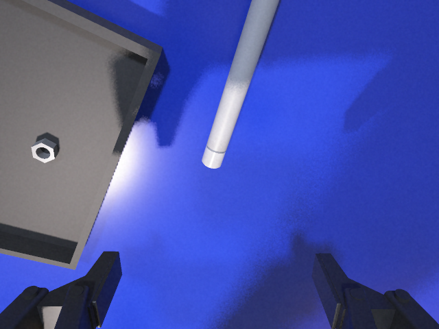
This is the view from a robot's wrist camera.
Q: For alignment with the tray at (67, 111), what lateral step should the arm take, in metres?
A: I'd say 0.069 metres to the left.
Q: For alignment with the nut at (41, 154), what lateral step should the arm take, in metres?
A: I'd say 0.086 metres to the left.
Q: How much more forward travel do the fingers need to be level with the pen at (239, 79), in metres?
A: Approx. 0.038 metres.
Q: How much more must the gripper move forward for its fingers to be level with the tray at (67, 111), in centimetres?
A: Roughly 3.9 centimetres ahead of the tips.
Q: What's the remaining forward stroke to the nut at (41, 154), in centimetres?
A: 3.9 centimetres along the approach axis.
